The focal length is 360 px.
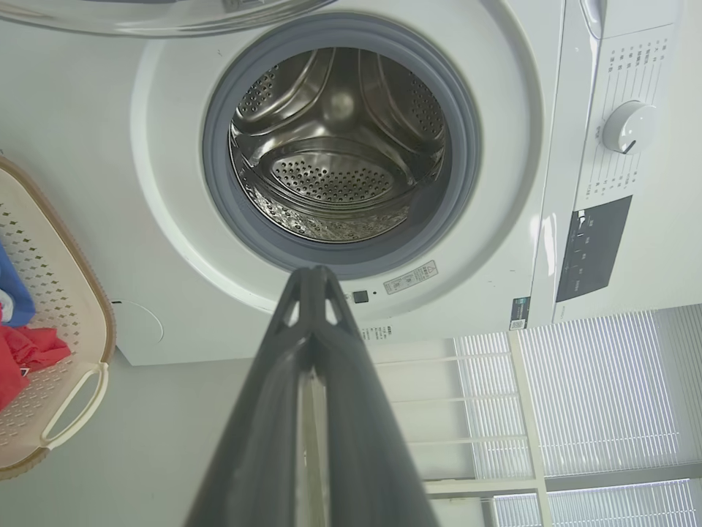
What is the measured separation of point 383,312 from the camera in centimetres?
57.4

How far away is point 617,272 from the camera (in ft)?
1.785

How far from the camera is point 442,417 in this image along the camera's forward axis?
6.845ft

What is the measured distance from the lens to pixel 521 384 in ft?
6.678

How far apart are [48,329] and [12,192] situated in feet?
0.567

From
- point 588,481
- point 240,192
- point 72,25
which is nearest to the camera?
point 72,25

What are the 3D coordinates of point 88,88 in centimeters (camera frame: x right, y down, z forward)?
(-29.6, -19.8, 37.1)

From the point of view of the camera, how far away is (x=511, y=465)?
2.031 metres

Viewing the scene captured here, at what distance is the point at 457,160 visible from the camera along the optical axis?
17.40 inches

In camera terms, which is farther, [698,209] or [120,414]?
[120,414]

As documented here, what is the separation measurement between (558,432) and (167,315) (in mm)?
2235

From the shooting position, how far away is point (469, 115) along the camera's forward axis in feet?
1.334

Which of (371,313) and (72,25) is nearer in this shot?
(72,25)

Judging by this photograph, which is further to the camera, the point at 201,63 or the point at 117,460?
the point at 117,460

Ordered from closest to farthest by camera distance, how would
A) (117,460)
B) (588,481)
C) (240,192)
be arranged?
(240,192), (117,460), (588,481)

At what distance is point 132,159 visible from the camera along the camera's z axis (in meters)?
0.418

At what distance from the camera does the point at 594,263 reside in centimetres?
52.5

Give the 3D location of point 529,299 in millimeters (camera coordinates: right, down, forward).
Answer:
(265, 54, 549)

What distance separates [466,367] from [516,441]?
0.479 metres

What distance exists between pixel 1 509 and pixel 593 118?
88.0 cm

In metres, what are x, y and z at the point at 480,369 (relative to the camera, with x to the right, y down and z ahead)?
(0.731, 0.605, 2.085)

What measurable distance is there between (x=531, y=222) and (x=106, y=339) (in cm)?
58.5

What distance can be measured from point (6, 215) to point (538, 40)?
24.43 inches
